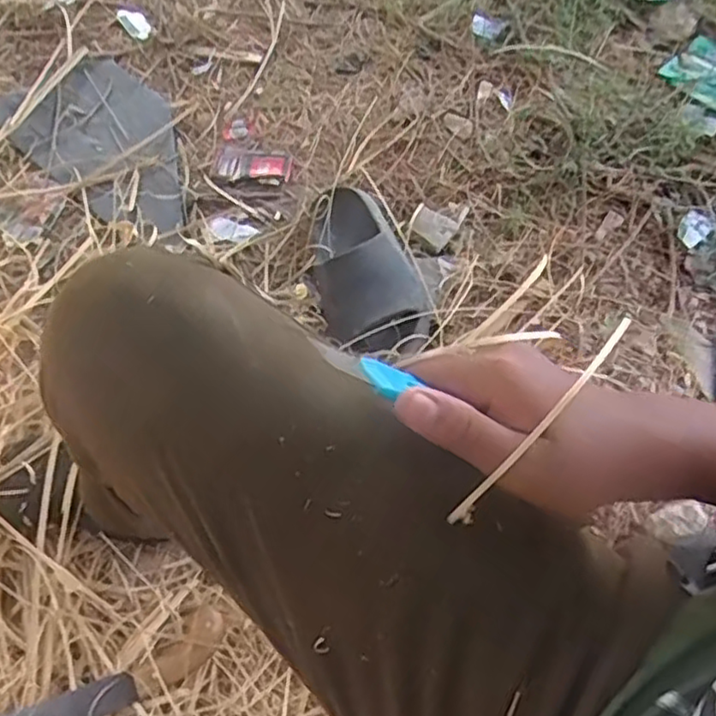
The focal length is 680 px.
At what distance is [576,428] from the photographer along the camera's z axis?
0.315 meters

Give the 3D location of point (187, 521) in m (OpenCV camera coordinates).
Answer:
(-0.085, 0.081, 0.339)

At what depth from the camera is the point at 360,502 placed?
1.068ft

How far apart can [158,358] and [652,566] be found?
30.8 cm

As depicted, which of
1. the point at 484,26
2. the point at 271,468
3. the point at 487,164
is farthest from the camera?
the point at 484,26

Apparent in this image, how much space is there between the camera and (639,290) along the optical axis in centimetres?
85.2

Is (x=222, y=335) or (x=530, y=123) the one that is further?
(x=530, y=123)

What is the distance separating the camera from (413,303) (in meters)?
0.784

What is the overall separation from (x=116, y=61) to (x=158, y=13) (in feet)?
0.360

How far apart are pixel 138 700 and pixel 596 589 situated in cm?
46.2

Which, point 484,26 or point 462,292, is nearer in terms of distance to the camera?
point 462,292

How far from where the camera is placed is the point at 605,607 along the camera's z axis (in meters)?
0.364

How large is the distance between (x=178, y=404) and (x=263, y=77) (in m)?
0.813

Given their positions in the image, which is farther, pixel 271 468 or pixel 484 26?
pixel 484 26

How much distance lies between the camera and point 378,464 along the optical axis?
32.8 centimetres

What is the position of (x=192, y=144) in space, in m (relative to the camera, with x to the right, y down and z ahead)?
(-0.231, -0.297, 0.948)

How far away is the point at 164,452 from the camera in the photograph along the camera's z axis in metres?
0.323

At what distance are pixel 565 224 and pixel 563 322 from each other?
14.2cm

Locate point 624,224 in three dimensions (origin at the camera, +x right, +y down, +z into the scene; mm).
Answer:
(349, -174, 891)

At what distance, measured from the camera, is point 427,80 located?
0.990m

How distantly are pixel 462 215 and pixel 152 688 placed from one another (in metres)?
0.642

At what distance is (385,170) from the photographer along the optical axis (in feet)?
3.049

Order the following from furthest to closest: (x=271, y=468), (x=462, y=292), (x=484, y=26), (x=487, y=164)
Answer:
(x=484, y=26), (x=487, y=164), (x=462, y=292), (x=271, y=468)
